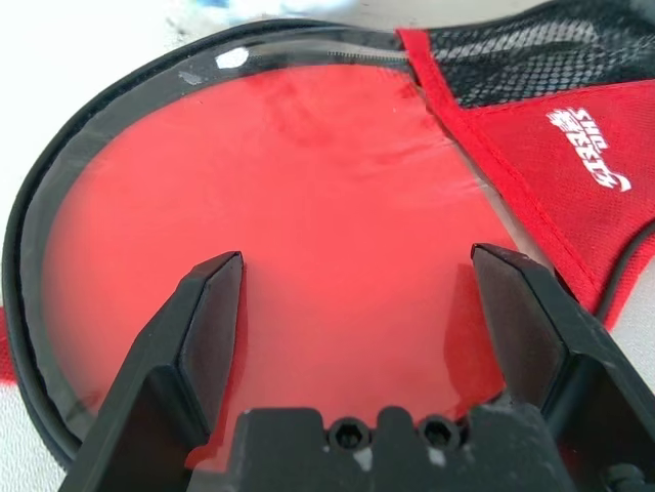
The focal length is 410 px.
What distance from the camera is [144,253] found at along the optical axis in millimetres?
134

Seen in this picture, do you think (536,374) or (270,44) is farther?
(270,44)

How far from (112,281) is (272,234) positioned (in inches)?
2.11

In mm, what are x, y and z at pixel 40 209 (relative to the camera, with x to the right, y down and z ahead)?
(-98, -13, 135)

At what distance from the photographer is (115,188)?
146 millimetres

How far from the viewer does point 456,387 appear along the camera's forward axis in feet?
0.396

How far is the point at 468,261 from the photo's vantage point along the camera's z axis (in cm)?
14.1

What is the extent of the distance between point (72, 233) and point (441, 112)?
151 mm

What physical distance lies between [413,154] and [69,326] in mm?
134

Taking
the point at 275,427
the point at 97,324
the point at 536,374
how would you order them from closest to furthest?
the point at 275,427, the point at 536,374, the point at 97,324

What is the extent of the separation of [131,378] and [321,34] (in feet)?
0.590

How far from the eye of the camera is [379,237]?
14.4 centimetres

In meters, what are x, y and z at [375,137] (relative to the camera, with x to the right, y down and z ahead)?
(0.018, -0.045, 0.164)

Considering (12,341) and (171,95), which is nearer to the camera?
(12,341)

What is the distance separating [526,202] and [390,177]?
0.053 m

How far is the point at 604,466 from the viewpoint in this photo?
0.217 feet

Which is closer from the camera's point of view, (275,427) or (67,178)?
(275,427)

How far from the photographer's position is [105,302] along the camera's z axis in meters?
0.122

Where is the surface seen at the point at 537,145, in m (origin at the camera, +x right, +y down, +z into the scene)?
(0.086, -0.042, 0.165)

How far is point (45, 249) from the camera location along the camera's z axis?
12.8 cm

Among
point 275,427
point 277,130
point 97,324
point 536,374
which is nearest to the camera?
point 275,427

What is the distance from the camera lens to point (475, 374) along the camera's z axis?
122mm

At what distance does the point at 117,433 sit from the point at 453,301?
10.3cm
